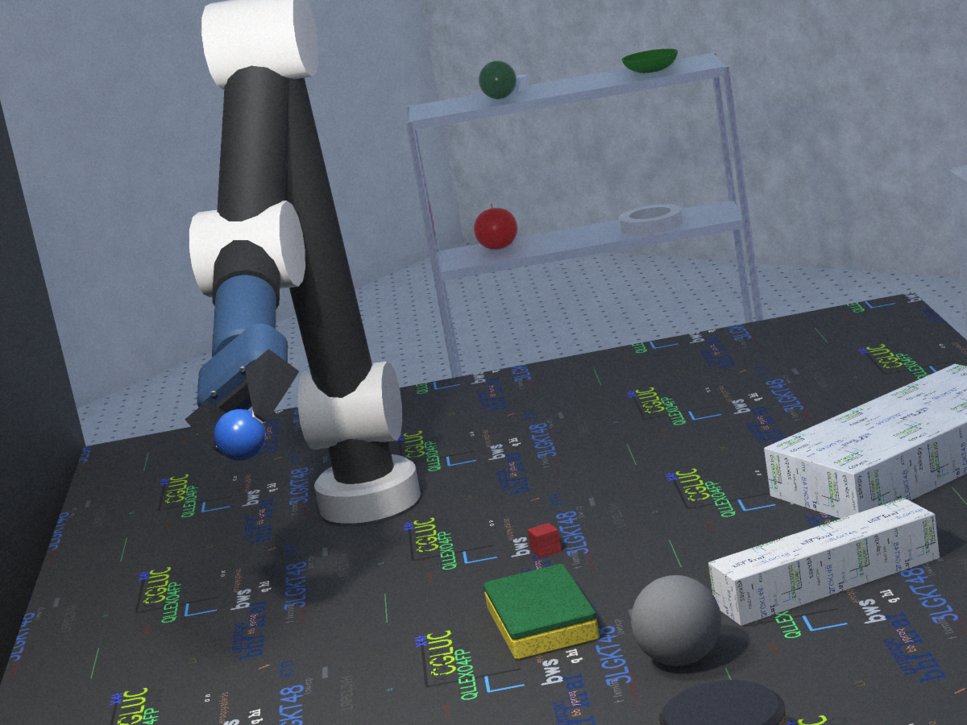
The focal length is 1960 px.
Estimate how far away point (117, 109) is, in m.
5.028
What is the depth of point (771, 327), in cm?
218.6
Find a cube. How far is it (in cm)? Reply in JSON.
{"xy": [544, 540], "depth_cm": 168.8}
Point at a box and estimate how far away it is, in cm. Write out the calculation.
Position in the image: (823, 561)
Endpoints: (814, 527), (836, 593)
Size in the image = sqrt((836 - 814)^2 + (593 - 527)^2) = 70 px
True size: about 5.5 cm
Distance = focal length * true size / size in the image = 1960 * 5.5 / 70 = 154.0 cm
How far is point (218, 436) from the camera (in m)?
1.501
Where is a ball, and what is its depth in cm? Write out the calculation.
Position in the image: (239, 435)
Endpoints: (221, 416), (256, 454)
Size in the image = sqrt((256 - 221)^2 + (454 - 416)^2) = 52 px
True size: about 3.9 cm
Distance = focal length * true size / size in the image = 1960 * 3.9 / 52 = 147.0 cm
